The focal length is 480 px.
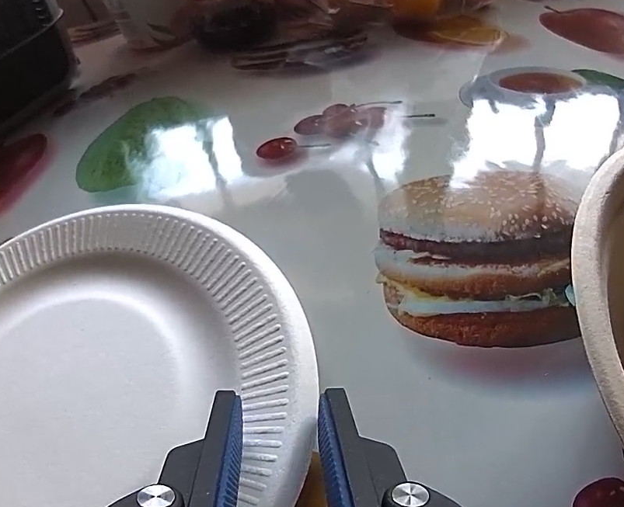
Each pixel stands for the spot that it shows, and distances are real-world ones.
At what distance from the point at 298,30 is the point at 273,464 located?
30.5cm

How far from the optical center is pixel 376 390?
0.448ft

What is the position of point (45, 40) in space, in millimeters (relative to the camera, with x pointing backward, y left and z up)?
(-291, 195, 163)

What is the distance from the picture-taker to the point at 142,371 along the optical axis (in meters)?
0.149

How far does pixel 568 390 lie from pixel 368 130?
0.149 meters

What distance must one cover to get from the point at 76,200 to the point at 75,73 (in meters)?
0.189

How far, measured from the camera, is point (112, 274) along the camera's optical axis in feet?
0.582

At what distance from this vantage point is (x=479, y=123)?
217 millimetres

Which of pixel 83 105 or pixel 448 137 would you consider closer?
pixel 448 137

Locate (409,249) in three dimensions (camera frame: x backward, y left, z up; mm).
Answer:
(-171, -35, 2)

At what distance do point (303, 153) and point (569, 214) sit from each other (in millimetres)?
121

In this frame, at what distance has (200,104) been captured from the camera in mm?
270

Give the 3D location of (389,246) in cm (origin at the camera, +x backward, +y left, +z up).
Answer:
(-17.3, -2.8, 0.3)

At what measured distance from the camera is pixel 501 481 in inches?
4.40

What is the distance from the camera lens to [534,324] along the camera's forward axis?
0.142 m

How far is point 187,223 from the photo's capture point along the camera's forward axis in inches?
6.88

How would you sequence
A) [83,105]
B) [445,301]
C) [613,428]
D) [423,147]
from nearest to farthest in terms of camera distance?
[613,428] → [445,301] → [423,147] → [83,105]

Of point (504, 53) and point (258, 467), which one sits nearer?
point (258, 467)

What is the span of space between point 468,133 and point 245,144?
10.9 cm

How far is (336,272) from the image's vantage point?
16.9 cm

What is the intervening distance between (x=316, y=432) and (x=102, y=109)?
0.894ft

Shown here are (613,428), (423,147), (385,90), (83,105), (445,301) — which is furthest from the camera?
(83,105)

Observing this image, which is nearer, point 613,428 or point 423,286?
point 613,428
